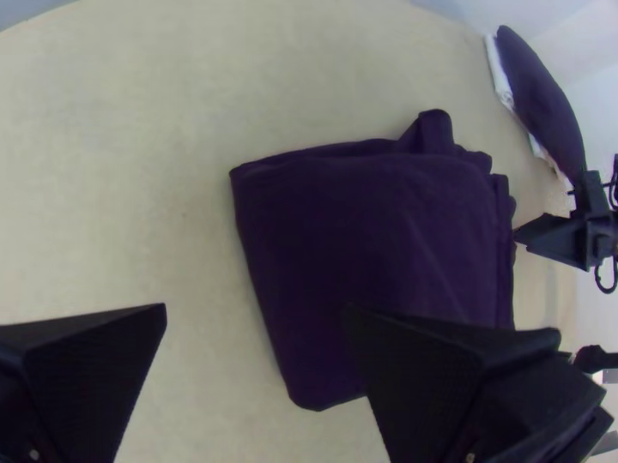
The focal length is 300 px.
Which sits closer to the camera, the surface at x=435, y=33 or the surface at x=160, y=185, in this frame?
That's the surface at x=160, y=185.
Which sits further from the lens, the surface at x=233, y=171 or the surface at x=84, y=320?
My answer is the surface at x=233, y=171.
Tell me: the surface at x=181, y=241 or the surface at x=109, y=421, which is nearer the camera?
Closer: the surface at x=109, y=421
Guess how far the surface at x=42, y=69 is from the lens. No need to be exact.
Close to 14 cm.
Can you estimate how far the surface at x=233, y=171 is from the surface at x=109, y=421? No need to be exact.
Estimated: 17 cm.
